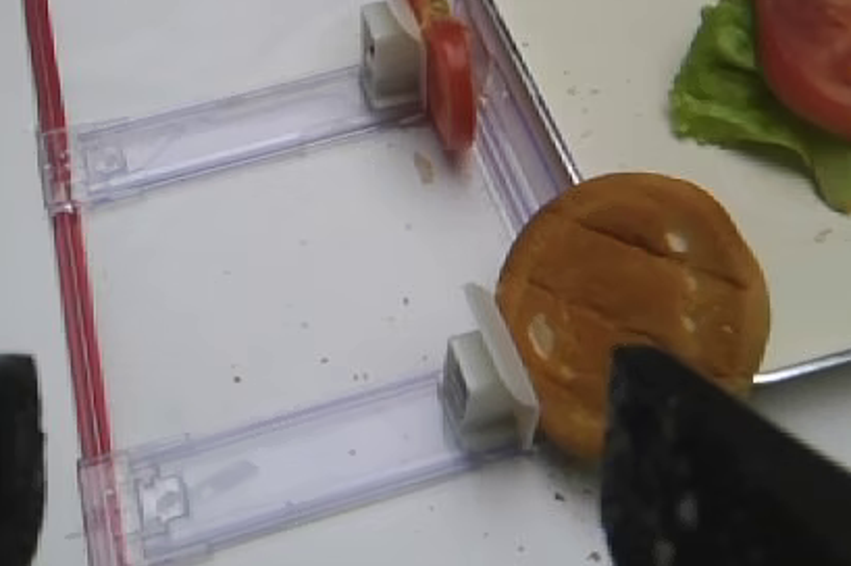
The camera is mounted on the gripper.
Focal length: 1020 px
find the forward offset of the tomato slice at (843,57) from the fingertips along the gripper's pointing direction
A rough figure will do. ~10 inches
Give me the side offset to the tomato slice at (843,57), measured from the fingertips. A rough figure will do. 7 inches right
